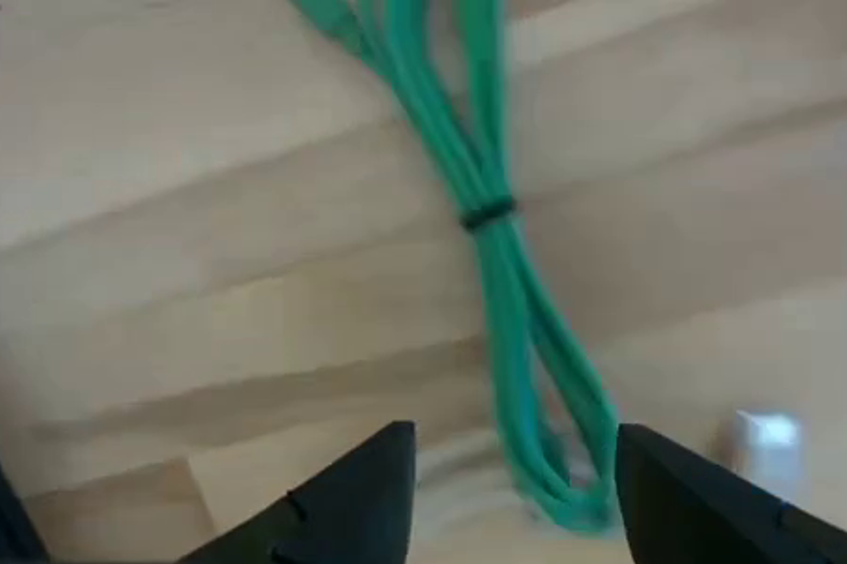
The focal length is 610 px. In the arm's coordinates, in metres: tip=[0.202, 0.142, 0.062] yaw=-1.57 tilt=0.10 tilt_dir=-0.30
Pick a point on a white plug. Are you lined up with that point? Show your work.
White plug: pixel (767, 435)
Spot straight below the gripper: (487, 353)
Error right in the picture ~ 0.091 m
Error up in the picture ~ -0.032 m
Picture right, in the arm's axes = (cos(yaw), sin(yaw)) = (cos(-1.57), sin(-1.57)) = (0.001, -1.000)
Picture up, in the arm's axes = (-sin(yaw), cos(yaw)) = (1.000, 0.001)
Move = error right * picture right + error up * picture up = 0.091 * (0.001, -1.000) + (-0.032) * (1.000, 0.001) = (-0.032, -0.091) m
Target = tip + move = (0.202, 0.142) + (-0.032, -0.091) = (0.170, 0.051) m
Length of the move = sqrt((-0.032)**2 + (-0.091)**2) = 0.096 m
Lined up (within 0.02 m)? 0.096 >= 0.02, so no
